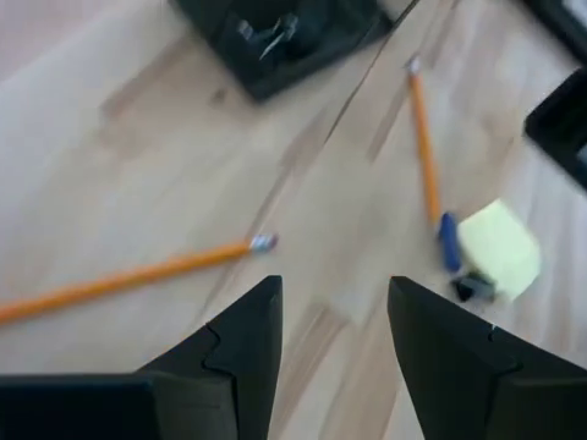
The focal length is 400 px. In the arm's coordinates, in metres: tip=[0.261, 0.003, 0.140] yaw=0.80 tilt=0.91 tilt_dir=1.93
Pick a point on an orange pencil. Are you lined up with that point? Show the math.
Orange pencil: at (91, 290)
Going straight down, the gripper lands at: (200, 355)
Offset right in the image ≈ -0.062 m
Offset up in the image ≈ 0.028 m
Image right, in the arm's axes = (cos(yaw), sin(yaw)) = (cos(0.80), sin(0.80)) = (0.697, 0.717)
Image up, in the arm's axes = (-sin(yaw), cos(yaw)) = (-0.717, 0.697)
Move = offset right × image right + offset up × image up = -0.062 × (0.697, 0.717) + 0.028 × (-0.717, 0.697) = (-0.063, -0.025) m
Goal = tip + move = (0.261, 0.003) + (-0.063, -0.025) = (0.198, -0.022) m
Distance to move = √((-0.063)² + (-0.025)²) = 0.068 m
Lined up (within 0.02 m)? 0.068 ≥ 0.02, so no
